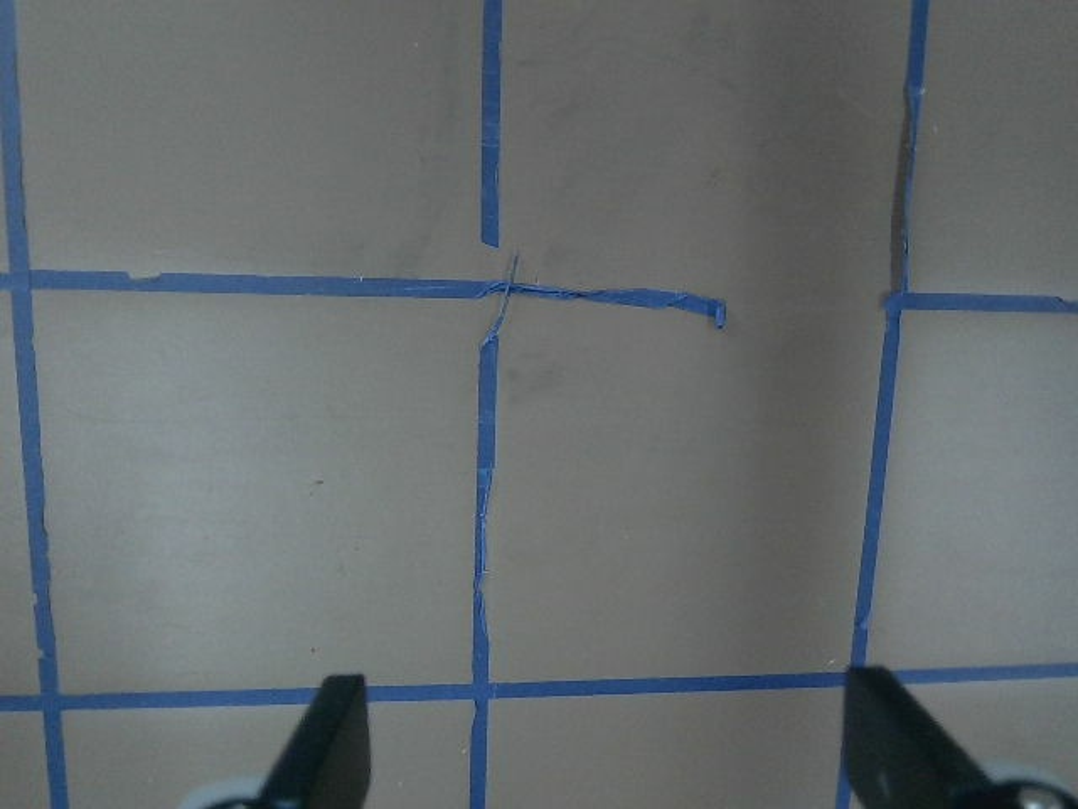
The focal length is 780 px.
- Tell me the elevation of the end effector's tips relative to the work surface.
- Around 11.5 inches.
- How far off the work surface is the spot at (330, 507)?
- Around 0.0 inches.
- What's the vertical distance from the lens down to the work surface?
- Around 17.2 inches.
